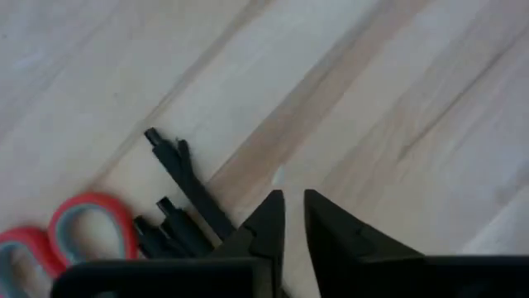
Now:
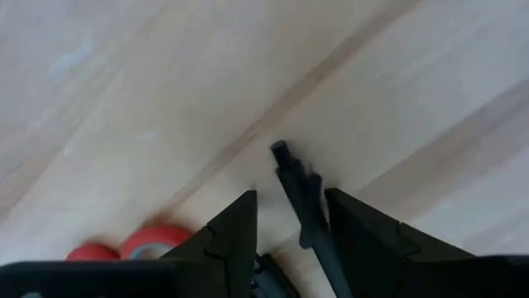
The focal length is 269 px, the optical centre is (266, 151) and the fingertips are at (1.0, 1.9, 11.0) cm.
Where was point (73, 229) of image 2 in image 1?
[7, 212]
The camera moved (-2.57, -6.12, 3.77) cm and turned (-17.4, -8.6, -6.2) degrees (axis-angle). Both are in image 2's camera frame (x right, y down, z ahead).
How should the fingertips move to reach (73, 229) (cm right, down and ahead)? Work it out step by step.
Same point in image 1: (7, 212)
Lens distortion: small
Without the rotation = (7, 212) rotated by (17.4, 8.6, 6.2) degrees = (76, 104)
Shift in y = 104 - 229 = -125 px
Pixels from centre = 104 - 151 = -47 px
Depth = (focal length * move down - pixels from centre * move ahead) / shift = (269 * (-6.12) - (-47) * 3.77) / (-125) = (-1646.28 - (-177.19)) / (-125) = -1469.09 / (-125) = 11.8 cm
Right of the camera: about -8.6 cm
Down from the camera: about 3.5 cm
Offset = (right, down, depth) - fingertips = (-8.6, 3.5, 11.8) - (1.0, 1.9, 11.0) = (-9.6, 1.6, 0.8) cm
Would closing now pinch that exact spot? no
